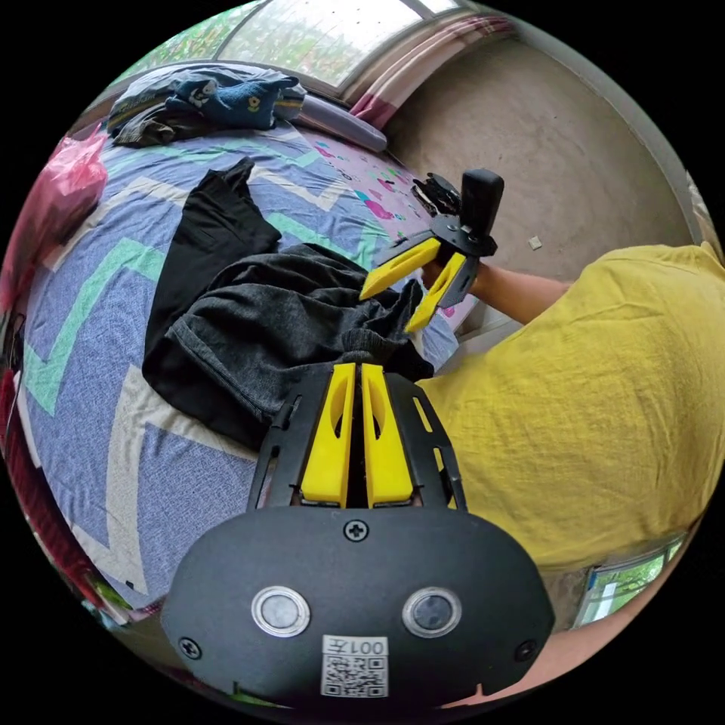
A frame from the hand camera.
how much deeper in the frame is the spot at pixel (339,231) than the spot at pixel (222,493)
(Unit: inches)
10.0 in
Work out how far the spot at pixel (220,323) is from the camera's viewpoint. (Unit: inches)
6.9 in
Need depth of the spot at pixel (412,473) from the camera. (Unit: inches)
2.6 in
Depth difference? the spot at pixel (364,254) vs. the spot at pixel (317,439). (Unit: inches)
14.4 in
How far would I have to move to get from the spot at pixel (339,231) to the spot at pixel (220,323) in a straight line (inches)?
14.6 in
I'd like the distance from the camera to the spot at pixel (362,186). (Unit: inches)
27.0 in
